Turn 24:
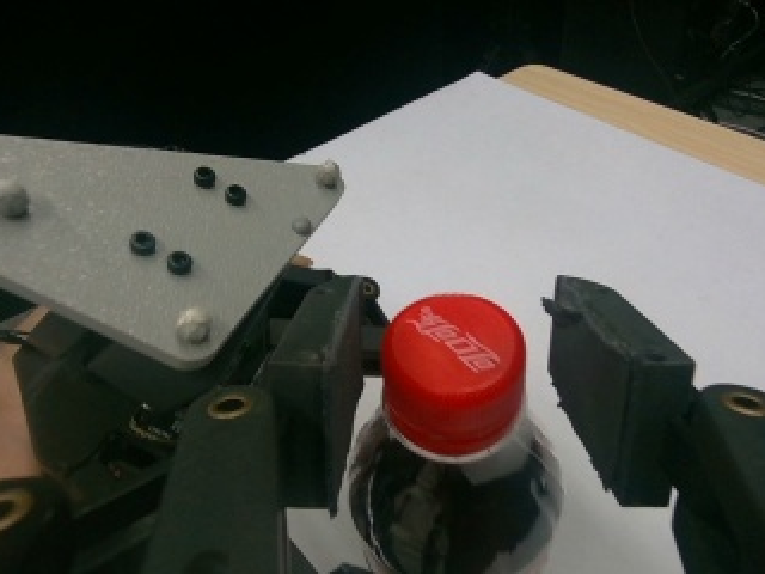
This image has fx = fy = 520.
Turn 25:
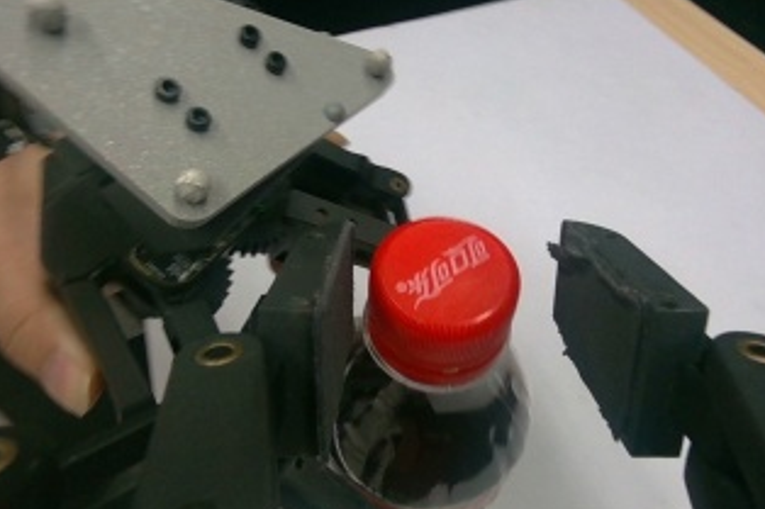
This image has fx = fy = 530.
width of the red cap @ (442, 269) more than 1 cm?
Yes

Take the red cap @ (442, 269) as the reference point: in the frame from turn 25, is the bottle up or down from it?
Down

